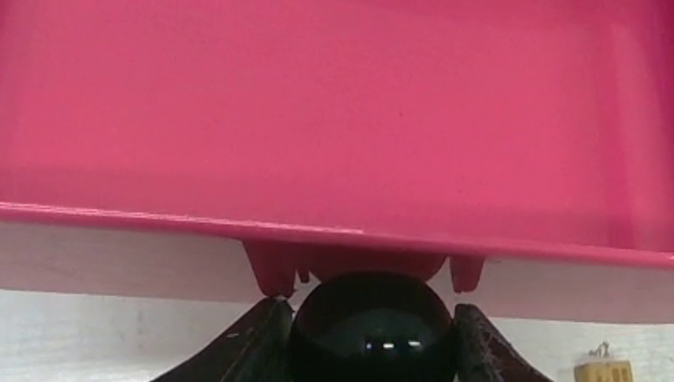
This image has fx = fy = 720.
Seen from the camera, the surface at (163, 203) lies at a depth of 16.7 cm.
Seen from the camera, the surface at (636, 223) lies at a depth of 17.0 cm.
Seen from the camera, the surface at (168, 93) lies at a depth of 17.8 cm.
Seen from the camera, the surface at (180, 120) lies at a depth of 17.6 cm.
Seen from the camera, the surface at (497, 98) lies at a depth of 18.6 cm.
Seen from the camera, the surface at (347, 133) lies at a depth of 17.9 cm.
